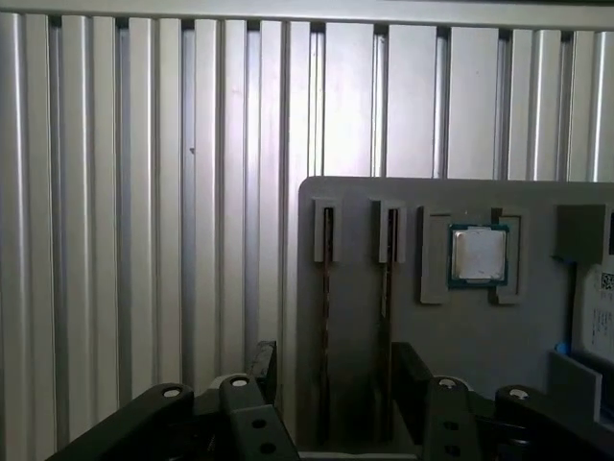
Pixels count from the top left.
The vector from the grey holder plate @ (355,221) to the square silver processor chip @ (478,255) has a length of seventy-five millimetres.
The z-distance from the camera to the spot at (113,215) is two hundred thirty-two millimetres.
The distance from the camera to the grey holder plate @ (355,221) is two hundred thirty millimetres.
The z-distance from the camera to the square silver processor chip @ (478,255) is two hundred twenty-two millimetres.
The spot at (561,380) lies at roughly two hundred twenty-seven millimetres from the camera.
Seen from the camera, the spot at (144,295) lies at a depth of two hundred thirty-five millimetres.
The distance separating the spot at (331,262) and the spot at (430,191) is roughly seventy-four millimetres.
